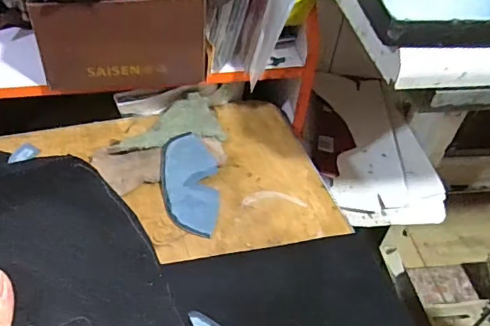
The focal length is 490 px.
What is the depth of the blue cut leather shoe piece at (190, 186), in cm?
62.9
